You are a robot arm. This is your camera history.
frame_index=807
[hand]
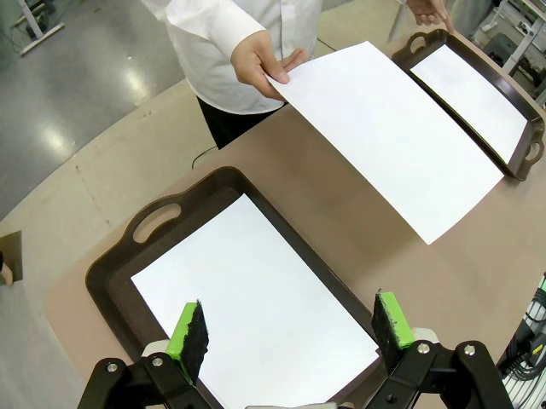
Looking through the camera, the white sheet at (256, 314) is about 39.9 centimeters away.
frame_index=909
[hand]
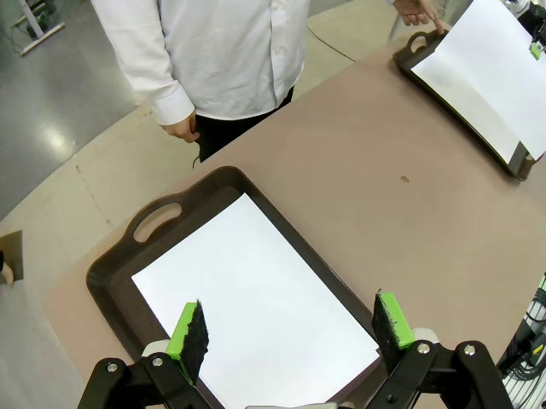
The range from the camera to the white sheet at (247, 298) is 40.6 centimeters.
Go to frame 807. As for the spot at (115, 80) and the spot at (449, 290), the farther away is the spot at (115, 80).
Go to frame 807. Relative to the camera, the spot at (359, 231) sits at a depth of 45.5 centimeters.
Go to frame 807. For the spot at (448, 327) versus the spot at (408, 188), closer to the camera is the spot at (408, 188).
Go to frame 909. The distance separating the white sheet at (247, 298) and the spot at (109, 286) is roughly 20.7 centimeters.
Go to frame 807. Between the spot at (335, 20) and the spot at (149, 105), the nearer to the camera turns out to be the spot at (149, 105).
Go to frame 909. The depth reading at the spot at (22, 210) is 131.3 centimeters.
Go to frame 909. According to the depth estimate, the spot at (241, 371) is 36.9 centimeters from the camera.
